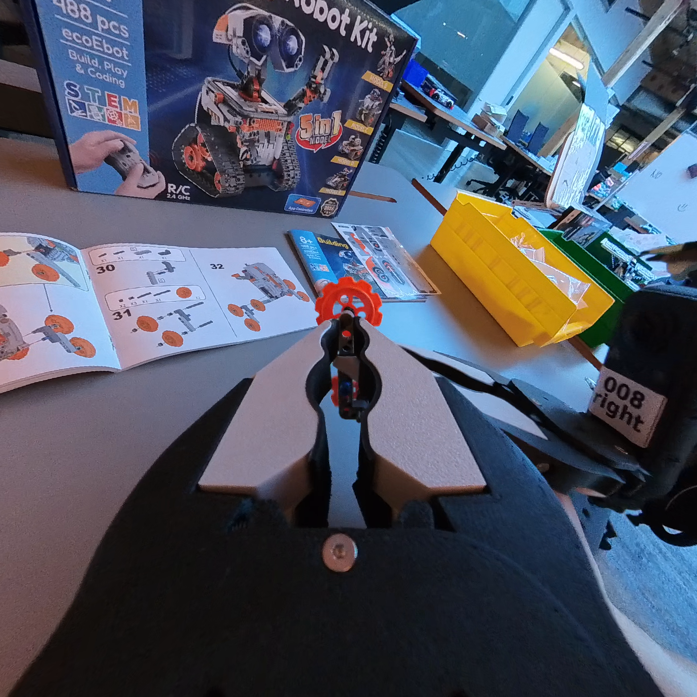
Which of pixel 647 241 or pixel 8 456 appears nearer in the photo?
pixel 8 456

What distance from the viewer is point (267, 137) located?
0.320 metres

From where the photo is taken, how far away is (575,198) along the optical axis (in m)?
1.156

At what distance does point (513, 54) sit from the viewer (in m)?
4.797

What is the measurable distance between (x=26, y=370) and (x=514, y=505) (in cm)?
24.2

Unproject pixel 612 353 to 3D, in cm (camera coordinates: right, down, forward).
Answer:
(15.1, 0.3, 16.8)

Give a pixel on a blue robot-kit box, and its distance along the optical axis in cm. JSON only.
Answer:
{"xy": [211, 102], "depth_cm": 27.2}

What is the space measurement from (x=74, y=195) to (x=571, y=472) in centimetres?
42.8

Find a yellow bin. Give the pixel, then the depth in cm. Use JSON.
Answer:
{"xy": [516, 279], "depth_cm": 45.7}

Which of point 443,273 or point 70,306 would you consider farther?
point 443,273

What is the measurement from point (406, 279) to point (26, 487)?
0.429 meters

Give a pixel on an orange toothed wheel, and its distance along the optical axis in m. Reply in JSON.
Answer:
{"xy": [347, 301], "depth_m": 0.164}

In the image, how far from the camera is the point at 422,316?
412 millimetres

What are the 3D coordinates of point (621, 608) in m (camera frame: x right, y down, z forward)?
(1.031, 0.985, 1.106)

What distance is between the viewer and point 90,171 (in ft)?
0.888

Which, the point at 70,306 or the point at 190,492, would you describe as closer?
the point at 190,492

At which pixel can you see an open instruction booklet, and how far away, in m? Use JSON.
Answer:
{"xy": [158, 301], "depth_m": 0.238}

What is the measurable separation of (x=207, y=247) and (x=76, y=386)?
0.597ft

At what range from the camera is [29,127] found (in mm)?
300

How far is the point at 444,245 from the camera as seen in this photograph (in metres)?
0.554

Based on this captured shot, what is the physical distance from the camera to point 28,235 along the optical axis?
0.696 ft
